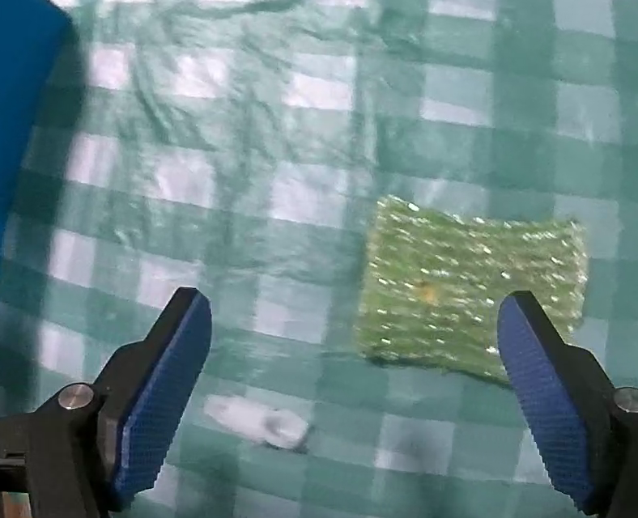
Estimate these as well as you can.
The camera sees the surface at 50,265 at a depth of twenty-eight centimetres.
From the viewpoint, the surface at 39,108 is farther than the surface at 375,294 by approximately six centimetres.
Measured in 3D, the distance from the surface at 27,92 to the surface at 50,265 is eleven centimetres.
